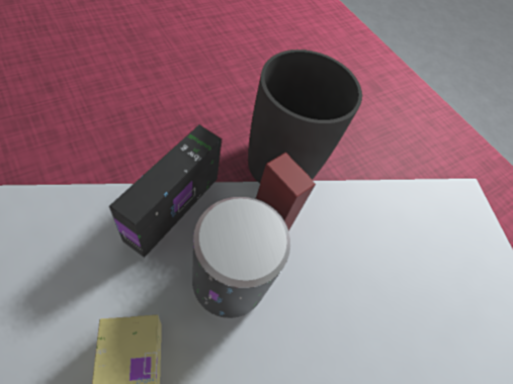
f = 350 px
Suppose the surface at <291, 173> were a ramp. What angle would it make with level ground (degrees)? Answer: 0°.
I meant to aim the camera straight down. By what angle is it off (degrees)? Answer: 33°.
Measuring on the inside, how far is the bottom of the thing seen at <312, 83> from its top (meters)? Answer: 0.126 meters.
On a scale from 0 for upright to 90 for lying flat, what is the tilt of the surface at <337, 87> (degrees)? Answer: 0°.
